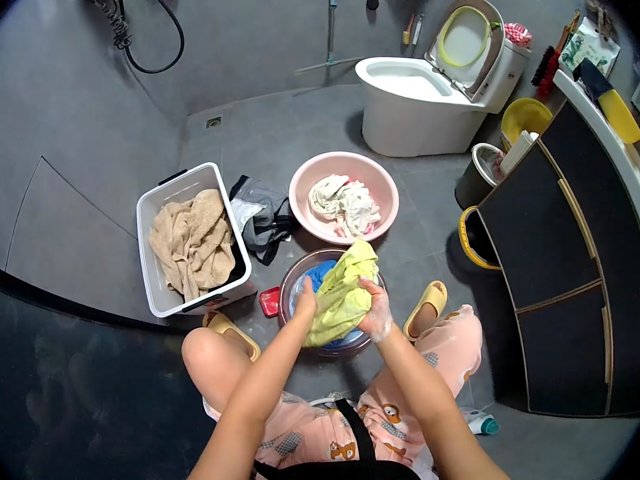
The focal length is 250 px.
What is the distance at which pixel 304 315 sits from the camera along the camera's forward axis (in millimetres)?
471

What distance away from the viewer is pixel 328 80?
1319mm

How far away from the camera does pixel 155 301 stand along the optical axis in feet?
2.105

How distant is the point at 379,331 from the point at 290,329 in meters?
0.164

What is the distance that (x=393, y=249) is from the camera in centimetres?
96.7

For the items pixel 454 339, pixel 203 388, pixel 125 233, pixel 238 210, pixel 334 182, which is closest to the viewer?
pixel 203 388

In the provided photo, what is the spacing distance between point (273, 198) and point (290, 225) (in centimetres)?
12.8

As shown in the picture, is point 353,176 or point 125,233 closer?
point 125,233

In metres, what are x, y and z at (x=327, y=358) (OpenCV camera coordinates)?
(0.030, 0.408, 0.781)

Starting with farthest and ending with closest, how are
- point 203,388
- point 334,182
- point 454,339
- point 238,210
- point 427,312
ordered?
point 334,182, point 238,210, point 427,312, point 454,339, point 203,388

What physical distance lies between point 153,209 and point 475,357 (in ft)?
3.326

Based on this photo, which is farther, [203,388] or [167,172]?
[167,172]

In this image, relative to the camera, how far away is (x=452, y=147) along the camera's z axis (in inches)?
43.56

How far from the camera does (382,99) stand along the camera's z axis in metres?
0.852

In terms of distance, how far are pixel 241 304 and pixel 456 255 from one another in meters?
0.881

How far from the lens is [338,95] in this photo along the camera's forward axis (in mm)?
1319

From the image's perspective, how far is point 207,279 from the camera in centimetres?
69.2

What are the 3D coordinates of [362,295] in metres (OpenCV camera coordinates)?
(0.080, 0.103, 0.446)

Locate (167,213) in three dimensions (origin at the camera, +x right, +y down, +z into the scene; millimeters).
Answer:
(-518, -94, 721)

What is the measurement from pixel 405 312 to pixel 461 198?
0.569 m

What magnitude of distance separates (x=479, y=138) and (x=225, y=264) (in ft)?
4.479

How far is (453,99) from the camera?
2.661 ft
